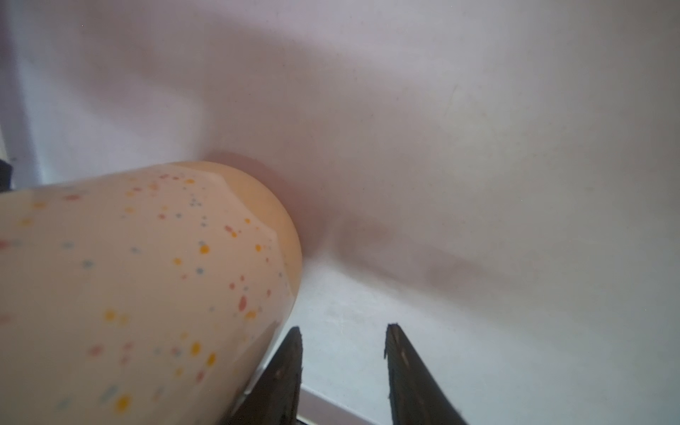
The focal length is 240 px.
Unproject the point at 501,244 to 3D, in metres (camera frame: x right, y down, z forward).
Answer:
(0.066, 0.016, 0.100)

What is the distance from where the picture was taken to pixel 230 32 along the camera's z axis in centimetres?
9.9

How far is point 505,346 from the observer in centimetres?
11.4

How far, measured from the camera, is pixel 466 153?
9.2cm

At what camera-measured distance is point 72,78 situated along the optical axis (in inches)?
4.92

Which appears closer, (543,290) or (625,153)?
(625,153)

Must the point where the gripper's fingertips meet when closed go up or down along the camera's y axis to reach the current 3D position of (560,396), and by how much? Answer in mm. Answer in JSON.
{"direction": "down", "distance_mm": 37}

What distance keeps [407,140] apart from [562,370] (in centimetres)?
12.3

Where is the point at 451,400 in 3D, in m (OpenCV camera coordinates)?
(0.059, 0.102, 0.132)

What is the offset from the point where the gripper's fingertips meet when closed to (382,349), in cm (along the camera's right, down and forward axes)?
(2.3, 2.7, 3.9)

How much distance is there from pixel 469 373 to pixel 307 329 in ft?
0.295

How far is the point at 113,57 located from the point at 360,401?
0.222 m

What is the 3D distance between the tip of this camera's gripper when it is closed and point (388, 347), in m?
0.018

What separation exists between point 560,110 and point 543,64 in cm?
1.6

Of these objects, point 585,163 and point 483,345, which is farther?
point 483,345

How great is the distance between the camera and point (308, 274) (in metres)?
0.130

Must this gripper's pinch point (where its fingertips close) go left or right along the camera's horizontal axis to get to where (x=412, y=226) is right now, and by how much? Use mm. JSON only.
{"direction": "right", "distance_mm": 32}

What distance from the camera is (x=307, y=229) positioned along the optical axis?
0.121m

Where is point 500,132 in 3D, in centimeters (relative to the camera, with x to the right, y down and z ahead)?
(5.7, -2.4, 8.7)

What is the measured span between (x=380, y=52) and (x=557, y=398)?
169 millimetres

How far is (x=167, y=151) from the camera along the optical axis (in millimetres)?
125

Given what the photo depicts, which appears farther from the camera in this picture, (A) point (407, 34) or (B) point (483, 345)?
(B) point (483, 345)

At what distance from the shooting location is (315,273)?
129 mm

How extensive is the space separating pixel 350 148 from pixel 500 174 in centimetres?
5.9

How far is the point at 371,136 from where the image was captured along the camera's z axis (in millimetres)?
98
